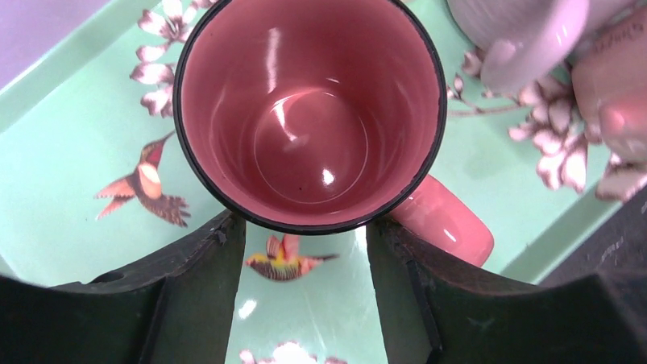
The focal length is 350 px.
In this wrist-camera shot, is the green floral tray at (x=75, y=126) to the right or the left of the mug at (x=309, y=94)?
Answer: Left.
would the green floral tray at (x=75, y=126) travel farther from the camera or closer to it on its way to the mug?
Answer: Closer.
